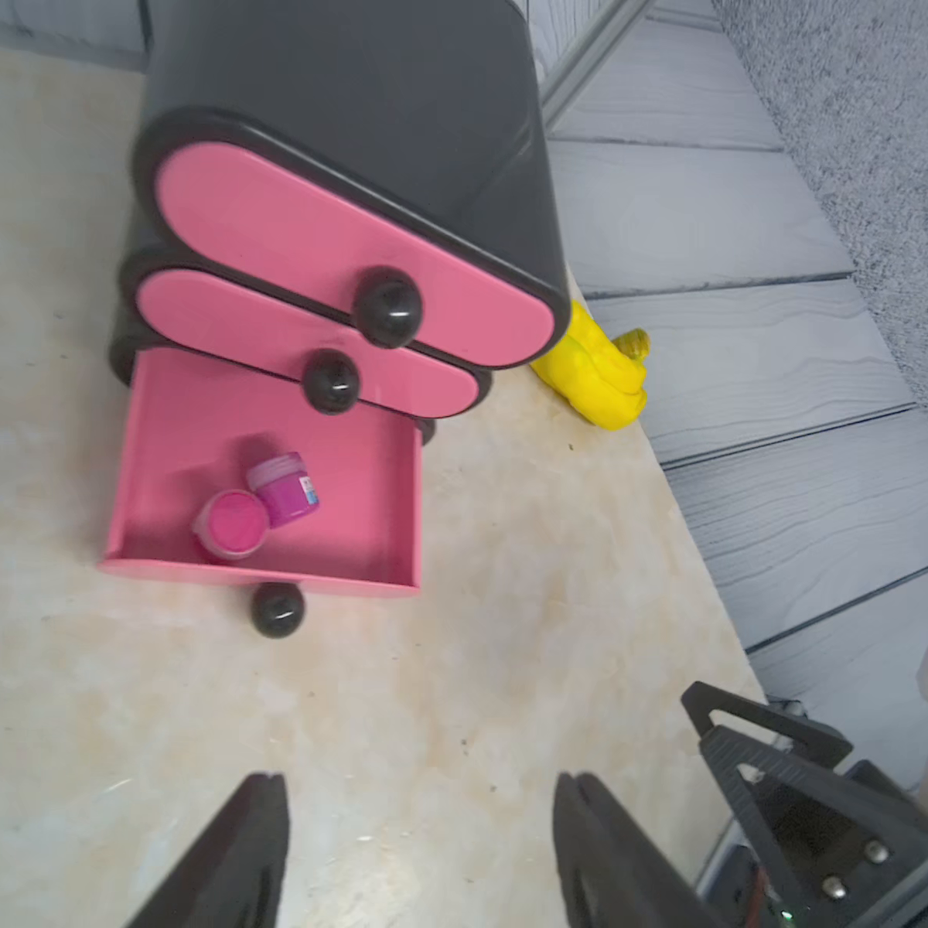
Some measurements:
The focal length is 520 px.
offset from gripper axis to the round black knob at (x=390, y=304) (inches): left: 0, up: 2
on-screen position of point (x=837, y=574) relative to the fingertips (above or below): above
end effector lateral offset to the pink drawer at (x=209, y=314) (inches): left: 3
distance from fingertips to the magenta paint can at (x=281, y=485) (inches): 8
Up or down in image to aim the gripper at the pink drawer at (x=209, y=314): up
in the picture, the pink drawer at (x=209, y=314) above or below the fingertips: above
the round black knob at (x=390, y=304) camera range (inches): 8
